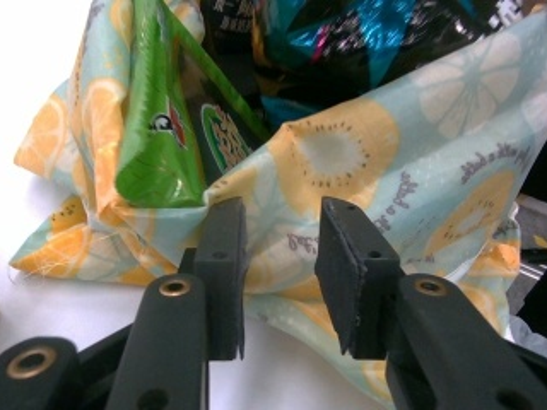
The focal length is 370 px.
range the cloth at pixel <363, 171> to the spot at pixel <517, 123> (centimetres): 6.4
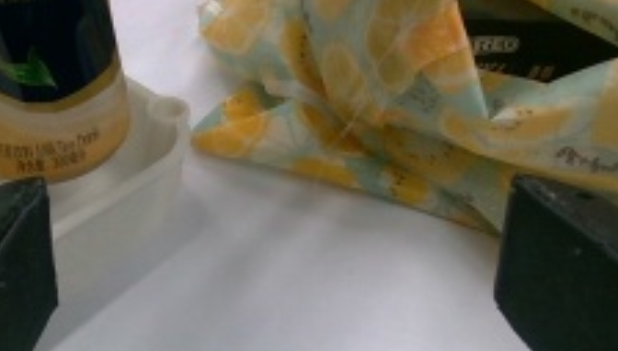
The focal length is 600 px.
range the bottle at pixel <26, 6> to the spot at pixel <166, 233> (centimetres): 11.0
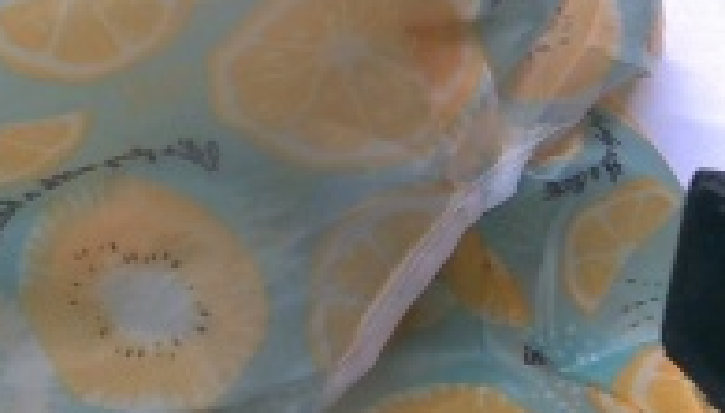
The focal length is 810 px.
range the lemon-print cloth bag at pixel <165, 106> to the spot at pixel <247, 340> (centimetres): 4.2
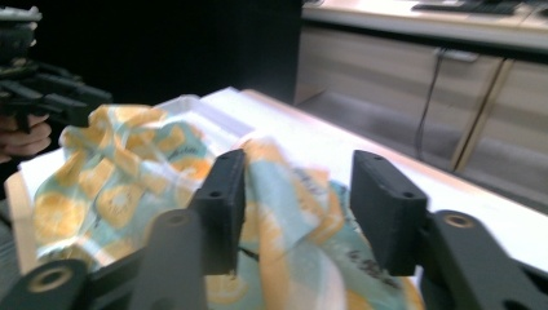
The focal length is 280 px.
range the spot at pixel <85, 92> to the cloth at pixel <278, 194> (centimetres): 28.0
